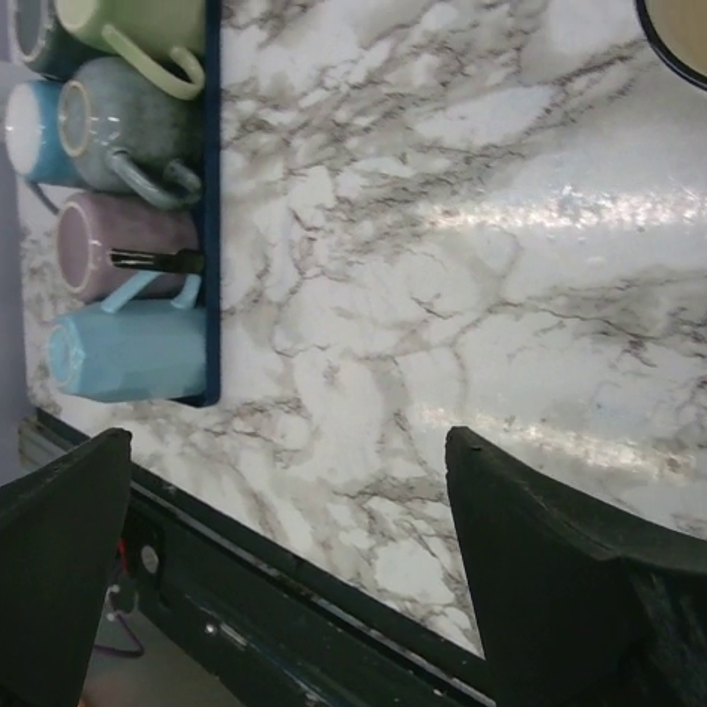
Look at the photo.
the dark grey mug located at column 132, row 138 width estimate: 108 millimetres
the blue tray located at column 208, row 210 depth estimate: 447 millimetres
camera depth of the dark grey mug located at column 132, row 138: 410 millimetres
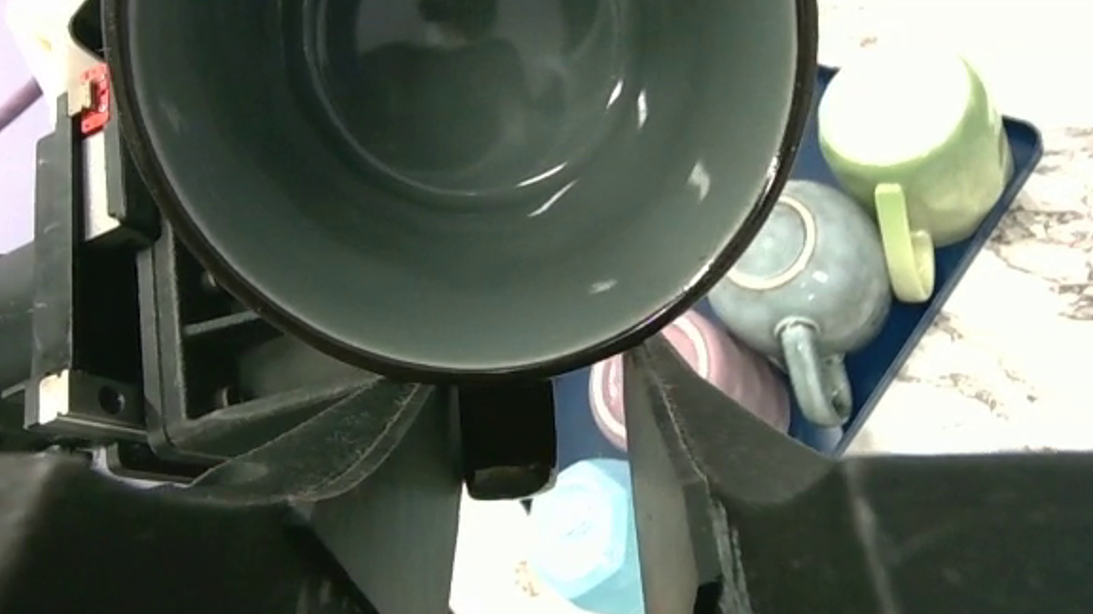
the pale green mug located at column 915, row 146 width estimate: 79 millimetres
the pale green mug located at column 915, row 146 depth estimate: 357 millimetres
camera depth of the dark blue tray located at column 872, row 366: 408 millimetres
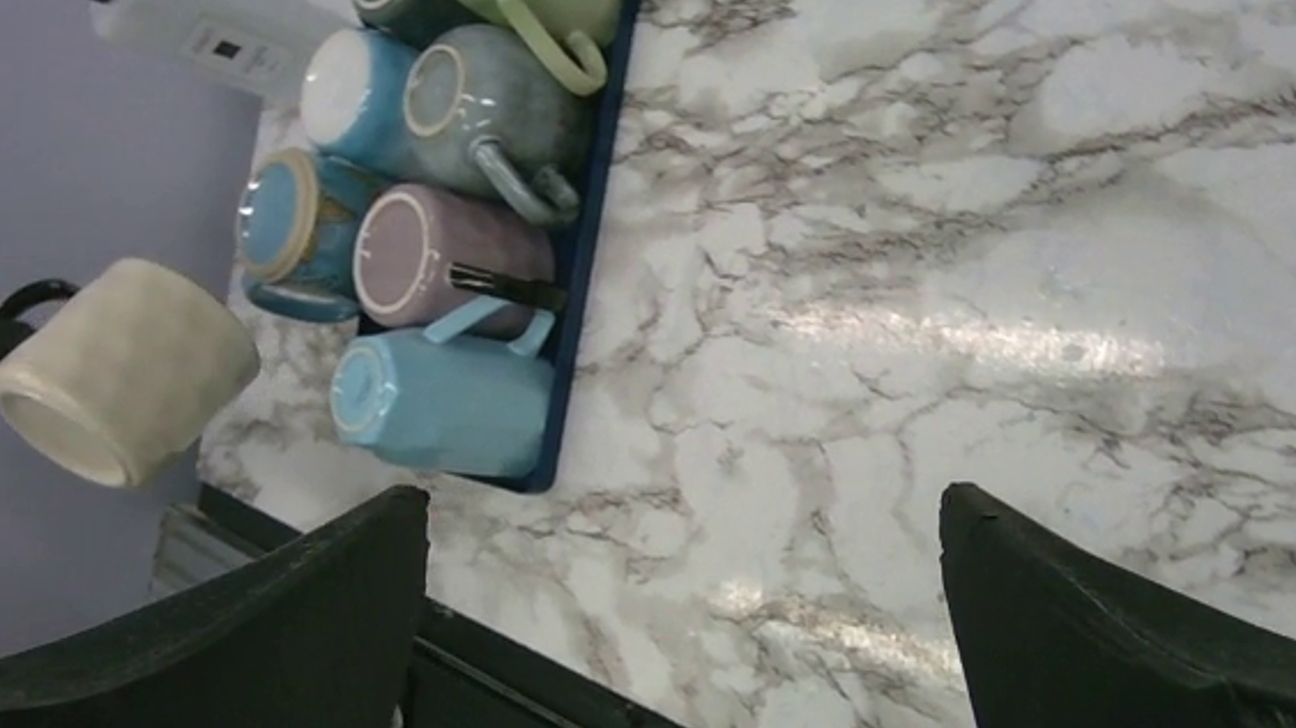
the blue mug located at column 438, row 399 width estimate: 116 millimetres
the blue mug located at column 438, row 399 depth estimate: 476 millimetres
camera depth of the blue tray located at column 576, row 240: 542 millimetres
